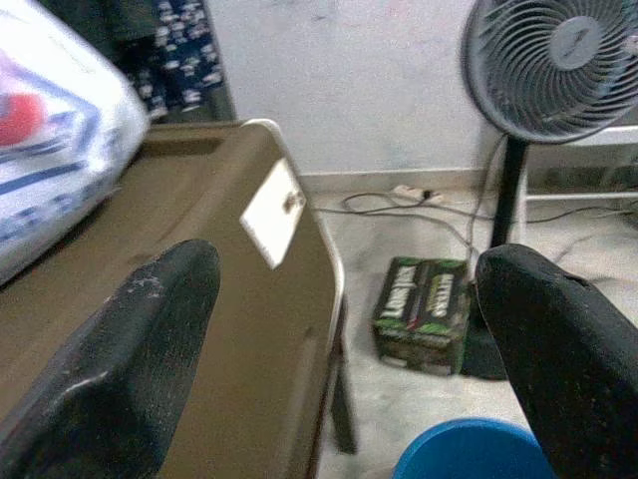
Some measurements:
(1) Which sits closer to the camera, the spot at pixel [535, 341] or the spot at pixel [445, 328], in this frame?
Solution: The spot at pixel [535, 341]
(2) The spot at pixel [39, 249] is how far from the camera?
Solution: Roughly 24.6 centimeters
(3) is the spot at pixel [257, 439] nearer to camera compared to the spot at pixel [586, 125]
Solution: Yep
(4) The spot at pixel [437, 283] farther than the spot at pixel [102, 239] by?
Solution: Roughly 63.4 centimeters
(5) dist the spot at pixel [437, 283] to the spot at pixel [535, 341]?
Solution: Roughly 84.9 centimeters
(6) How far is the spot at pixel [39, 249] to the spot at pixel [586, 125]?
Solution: Roughly 62.6 centimeters
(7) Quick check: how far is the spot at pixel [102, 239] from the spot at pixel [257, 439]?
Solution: Roughly 16.0 centimeters
